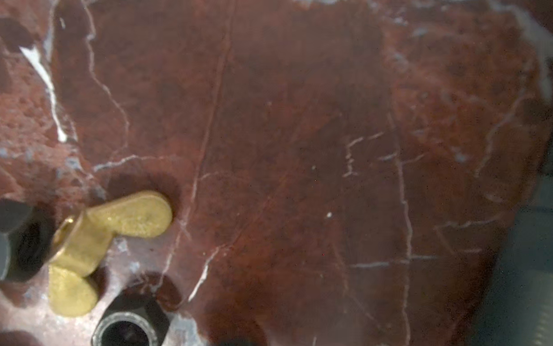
**Question:** Estimate the distance from the camera to the spot at (217, 62). Measure in inches. No need to be exact.
**Answer:** 4in

**Question:** Find the distance between the spot at (174, 238) and the camera. Measure in inches. No need to be exact.
**Answer:** 4in

**Question:** How far into the scene is the spot at (169, 137), counting from the camera in inches? No need to be exact.
**Answer:** 4in

